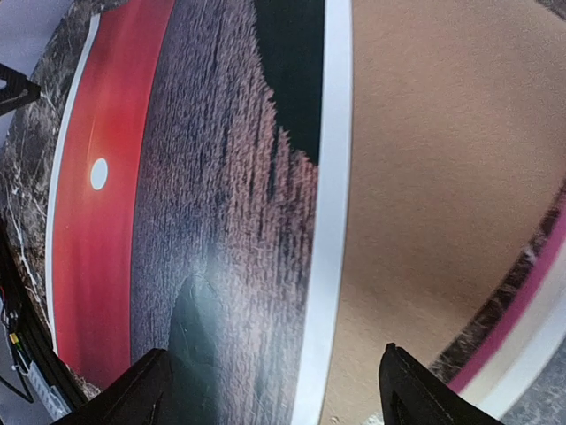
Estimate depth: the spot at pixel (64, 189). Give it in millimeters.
The spot at pixel (64, 189) sits about 249 mm away.
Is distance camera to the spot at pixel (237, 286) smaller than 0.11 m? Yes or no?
no
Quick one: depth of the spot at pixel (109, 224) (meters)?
About 0.217 m from the camera.
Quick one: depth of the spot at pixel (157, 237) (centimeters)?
It's roughly 19.7 cm from the lens.
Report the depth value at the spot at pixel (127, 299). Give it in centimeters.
Around 20.6 cm.
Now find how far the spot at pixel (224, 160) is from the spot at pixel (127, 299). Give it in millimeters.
It comes to 130 mm.
